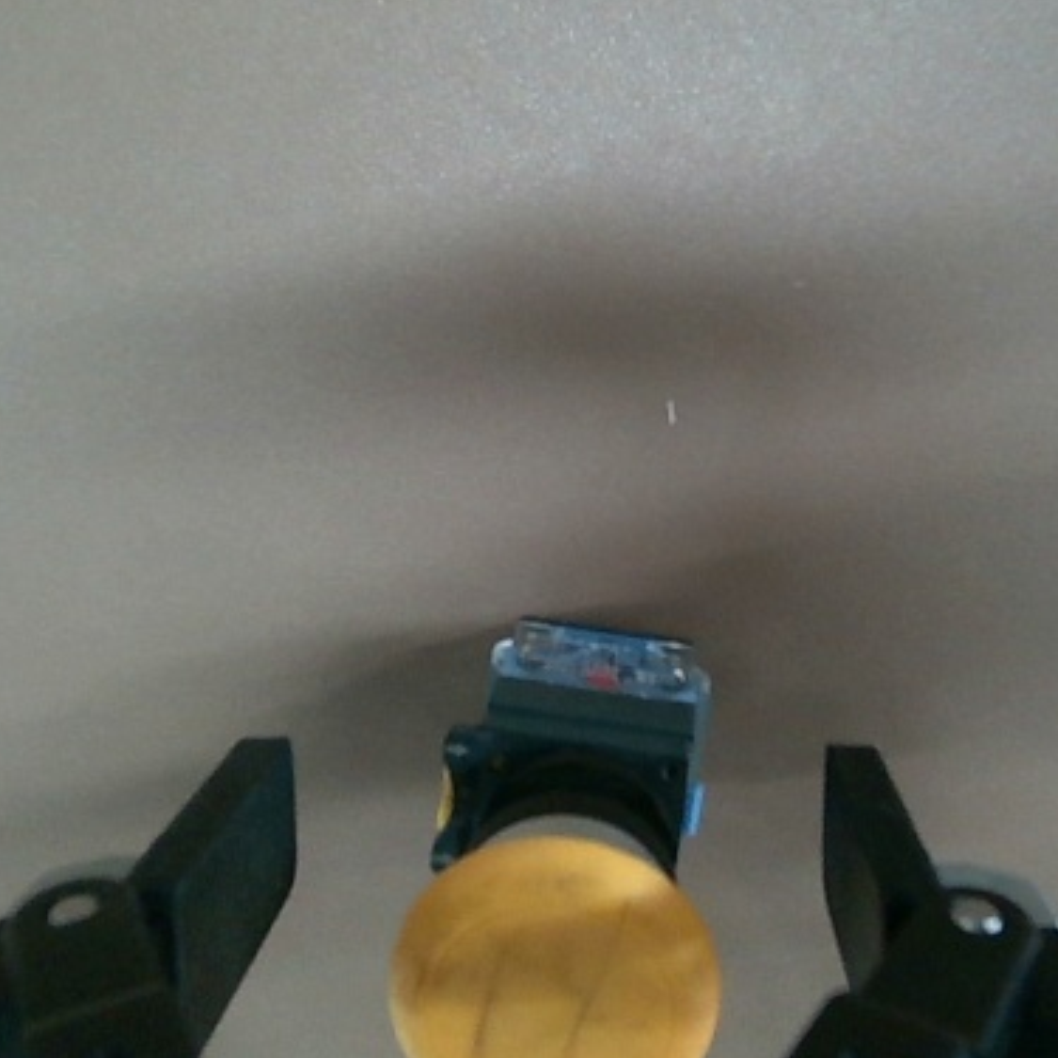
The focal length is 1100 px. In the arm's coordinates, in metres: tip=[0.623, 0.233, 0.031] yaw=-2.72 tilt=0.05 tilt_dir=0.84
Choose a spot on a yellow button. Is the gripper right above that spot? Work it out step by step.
Yellow button: pixel (554, 949)
Going straight down, the gripper lands at: (567, 788)
Offset right in the image ≈ 0.003 m
Offset up in the image ≈ 0.003 m
Image right, in the arm's axes = (cos(yaw), sin(yaw)) = (cos(-2.72), sin(-2.72)) = (-0.912, -0.409)
Image up, in the arm's axes = (-sin(yaw), cos(yaw)) = (0.409, -0.912)
Move = offset right × image right + offset up × image up = 0.003 × (-0.912, -0.409) + 0.003 × (0.409, -0.912) = (-0.002, -0.004) m
Target = tip + move = (0.623, 0.233) + (-0.002, -0.004) = (0.621, 0.229) m
Length of the move = √((-0.002)² + (-0.004)²) = 0.004 m
Lined up (within 0.02 m)? 0.004 < 0.02, so yes
